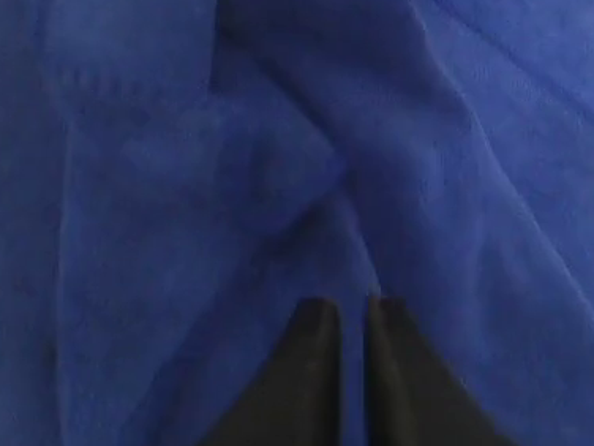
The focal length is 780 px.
1. Could you estimate how far point x=196, y=64 is from the camera?
Options: 32.2 centimetres | 21.8 centimetres | 70.2 centimetres | 47.6 centimetres
21.8 centimetres
2. Can you see whether point x=389, y=152 or point x=506, y=49 is farther from the camera?
Options: point x=389, y=152 | point x=506, y=49
point x=506, y=49
3. the depth at point x=60, y=279?
Options: 76.0 centimetres | 38.7 centimetres | 19.7 centimetres | 10.1 centimetres
19.7 centimetres
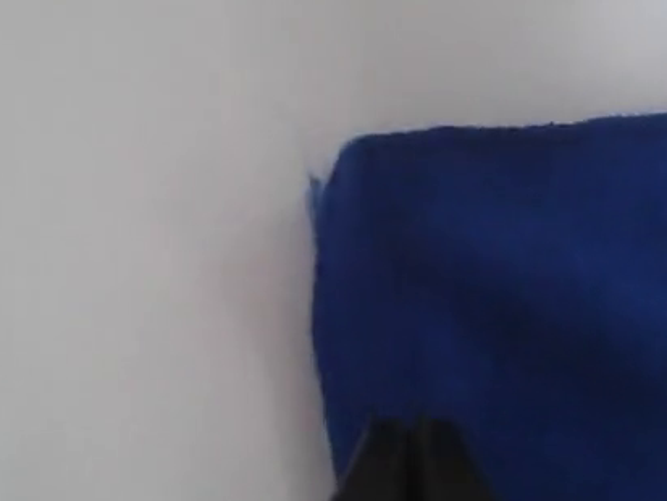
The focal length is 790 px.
4. Could you estimate how far point x=209, y=474 is from the camera?
Options: 36.9 centimetres | 17.7 centimetres | 12.3 centimetres | 25.5 centimetres
17.7 centimetres
5. Can you see whether point x=75, y=136 or point x=454, y=442 is farther from the camera?
Options: point x=454, y=442 | point x=75, y=136
point x=75, y=136
6. the depth at point x=297, y=490?
Options: 18.0 centimetres | 43.6 centimetres | 28.1 centimetres
18.0 centimetres
